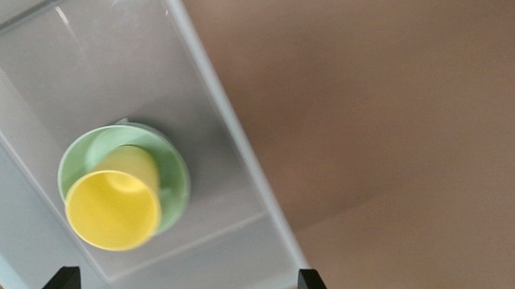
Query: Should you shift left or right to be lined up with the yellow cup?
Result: Left.
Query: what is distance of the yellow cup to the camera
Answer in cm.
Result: Approx. 35.1cm.
